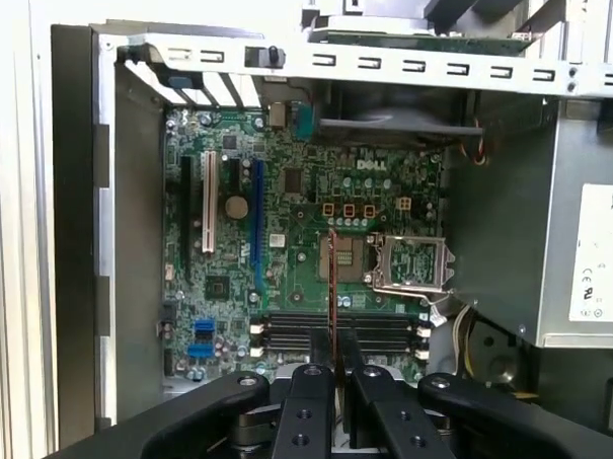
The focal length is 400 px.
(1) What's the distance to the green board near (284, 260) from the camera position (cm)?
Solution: 36.2cm
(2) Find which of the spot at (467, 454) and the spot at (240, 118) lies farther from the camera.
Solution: the spot at (240, 118)
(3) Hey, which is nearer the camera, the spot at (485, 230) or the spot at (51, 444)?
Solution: the spot at (485, 230)
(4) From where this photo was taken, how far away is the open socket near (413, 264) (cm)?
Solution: 36.8cm
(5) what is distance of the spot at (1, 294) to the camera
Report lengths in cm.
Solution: 36.0cm
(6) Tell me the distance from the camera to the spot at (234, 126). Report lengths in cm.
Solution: 35.0cm
